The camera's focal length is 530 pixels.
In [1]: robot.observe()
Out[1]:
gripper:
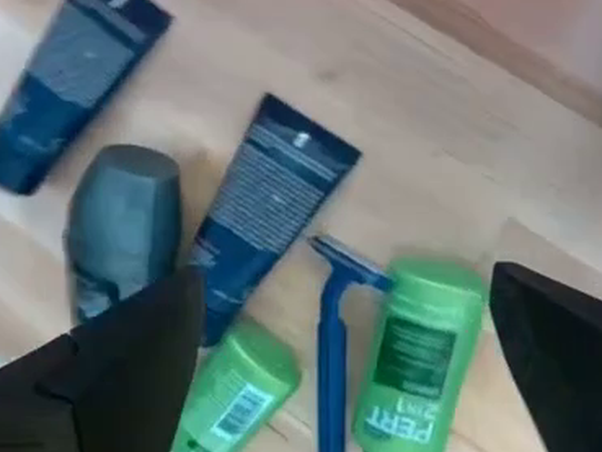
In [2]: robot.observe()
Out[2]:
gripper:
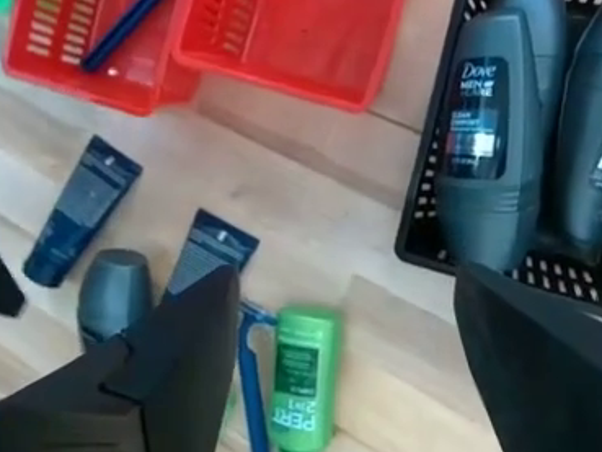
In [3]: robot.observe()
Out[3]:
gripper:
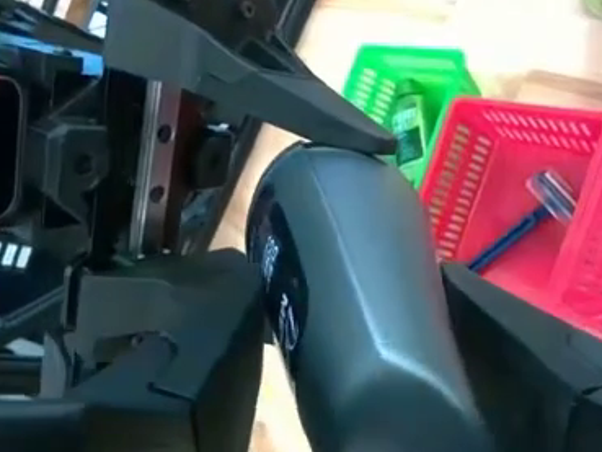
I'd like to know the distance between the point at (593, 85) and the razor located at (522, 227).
It comes to 4.4 inches.
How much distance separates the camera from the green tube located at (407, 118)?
About 17.7 inches.
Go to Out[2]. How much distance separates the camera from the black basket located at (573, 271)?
10.3 inches, roughly.
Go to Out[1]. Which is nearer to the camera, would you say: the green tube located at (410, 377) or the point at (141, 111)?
It looks like the green tube located at (410, 377) is nearer.
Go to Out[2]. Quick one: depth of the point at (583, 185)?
Roughly 9.4 inches from the viewpoint.
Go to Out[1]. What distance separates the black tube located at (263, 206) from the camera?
It's roughly 8.3 inches from the lens.
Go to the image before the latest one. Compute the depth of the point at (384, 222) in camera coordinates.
Around 12.0 inches.
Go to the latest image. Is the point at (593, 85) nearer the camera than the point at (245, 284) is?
Nope
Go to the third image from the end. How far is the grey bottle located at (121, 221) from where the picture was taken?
It's about 7.9 inches away.
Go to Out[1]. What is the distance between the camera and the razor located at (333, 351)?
Somewhere near 8.3 inches.
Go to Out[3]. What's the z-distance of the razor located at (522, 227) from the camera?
The depth is 14.7 inches.
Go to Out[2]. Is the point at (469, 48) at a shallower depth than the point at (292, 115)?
Yep
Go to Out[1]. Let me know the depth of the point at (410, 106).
It's about 7.9 inches away.
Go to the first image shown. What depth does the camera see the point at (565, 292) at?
Close to 3.7 inches.
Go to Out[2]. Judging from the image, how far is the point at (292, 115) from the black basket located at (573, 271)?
Around 6.9 inches, point to point.
